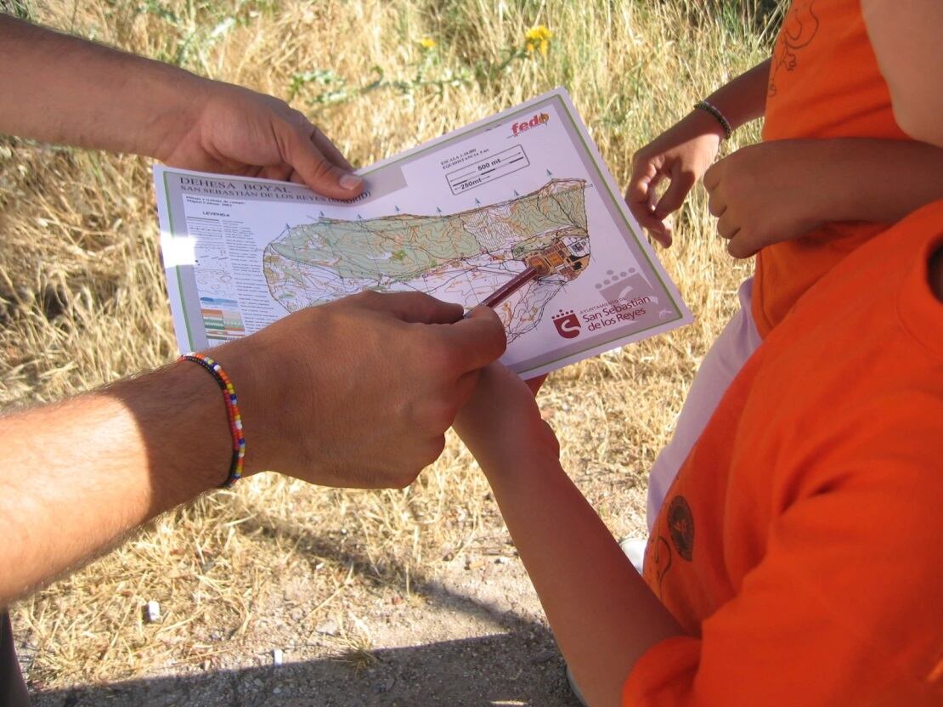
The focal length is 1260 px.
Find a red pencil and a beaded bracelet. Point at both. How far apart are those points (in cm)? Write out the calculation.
Red pencil: at (511, 286), depth ≈ 67.6 cm
Beaded bracelet: at (229, 413), depth ≈ 57.8 cm
Difference in the image plane ≈ 14.7 cm
Depth difference = 67.6 − 57.8 = 9.8 cm
Straight-line distance = √(difference in the image plane² + depth difference²) = √(14.7² + 9.8²) = 17.7 cm
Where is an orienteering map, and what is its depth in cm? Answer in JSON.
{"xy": [426, 240], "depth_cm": 71.9}
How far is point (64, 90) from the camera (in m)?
0.75
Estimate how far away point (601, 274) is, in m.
0.69
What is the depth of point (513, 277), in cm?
69.0
